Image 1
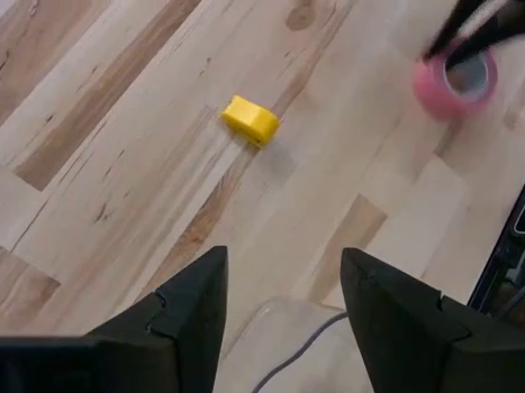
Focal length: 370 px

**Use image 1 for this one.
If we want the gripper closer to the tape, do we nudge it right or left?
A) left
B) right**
B

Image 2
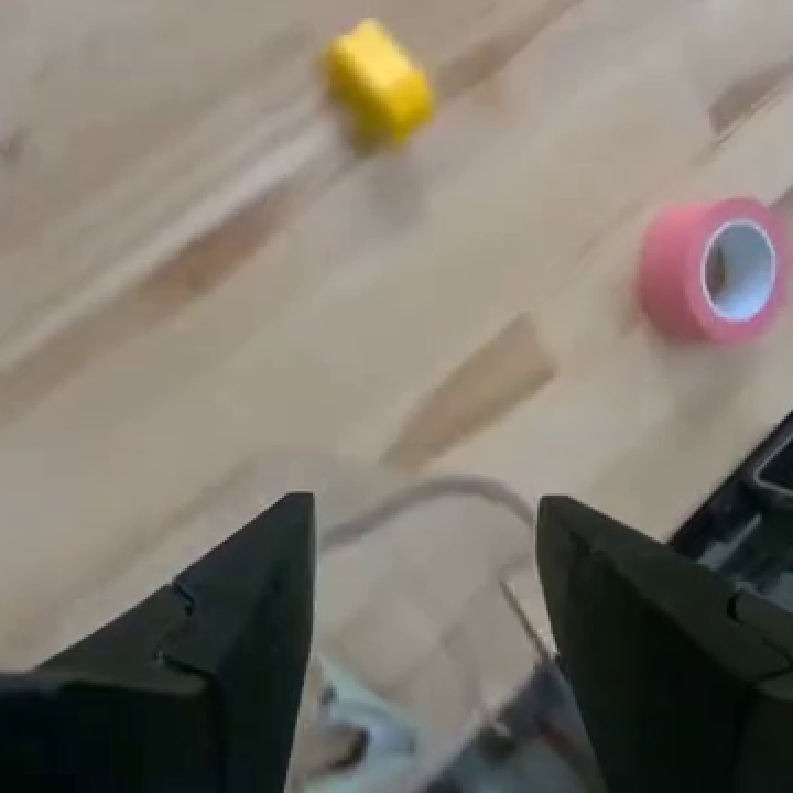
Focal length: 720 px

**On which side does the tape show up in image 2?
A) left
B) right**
B

